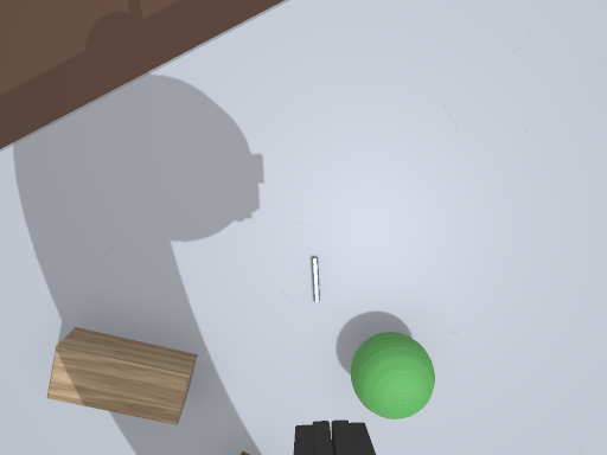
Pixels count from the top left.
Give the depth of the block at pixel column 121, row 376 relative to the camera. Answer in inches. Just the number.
11.1
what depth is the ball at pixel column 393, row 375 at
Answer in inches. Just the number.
10.5
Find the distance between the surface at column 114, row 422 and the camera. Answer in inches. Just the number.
12.7
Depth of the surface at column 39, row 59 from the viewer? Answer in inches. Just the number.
32.7
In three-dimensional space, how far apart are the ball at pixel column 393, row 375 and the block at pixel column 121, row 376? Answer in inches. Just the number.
7.0
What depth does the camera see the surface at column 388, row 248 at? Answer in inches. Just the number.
11.9
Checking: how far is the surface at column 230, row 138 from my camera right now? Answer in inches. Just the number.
11.0
